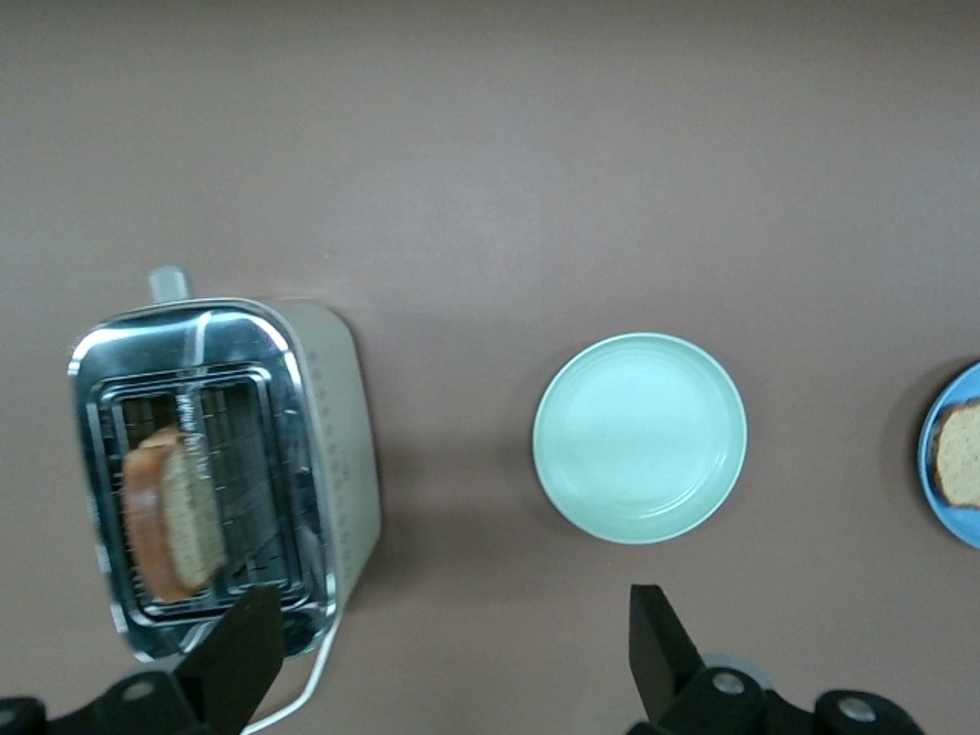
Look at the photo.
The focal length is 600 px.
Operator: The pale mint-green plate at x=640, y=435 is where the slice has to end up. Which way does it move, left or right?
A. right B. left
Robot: A.
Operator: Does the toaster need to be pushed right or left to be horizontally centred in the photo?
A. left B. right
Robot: B.
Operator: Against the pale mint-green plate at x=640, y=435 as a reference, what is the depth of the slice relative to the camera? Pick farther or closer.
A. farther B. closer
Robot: B.
